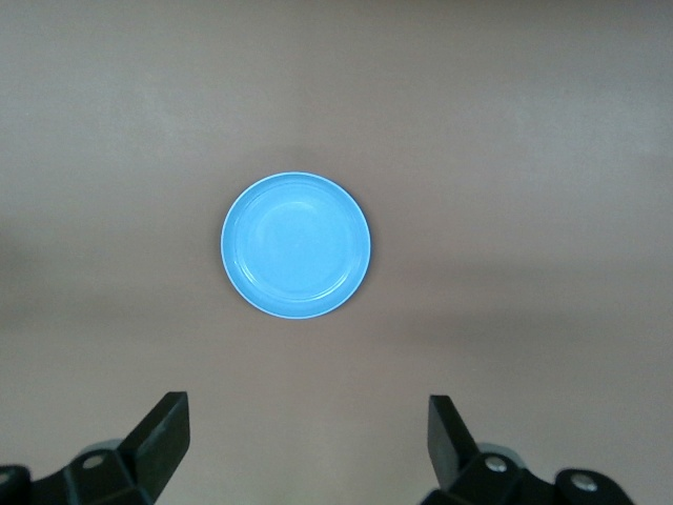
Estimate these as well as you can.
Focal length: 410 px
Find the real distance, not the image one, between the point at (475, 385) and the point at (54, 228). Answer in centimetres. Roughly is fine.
My estimate is 64 cm.
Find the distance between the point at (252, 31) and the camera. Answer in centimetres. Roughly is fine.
I'd estimate 51 cm.
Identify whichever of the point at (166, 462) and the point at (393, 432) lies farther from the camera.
That would be the point at (393, 432).
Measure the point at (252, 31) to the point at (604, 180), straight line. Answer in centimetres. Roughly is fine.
Around 51 cm.
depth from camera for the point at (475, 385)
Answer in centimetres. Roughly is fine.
I'd estimate 61 cm.
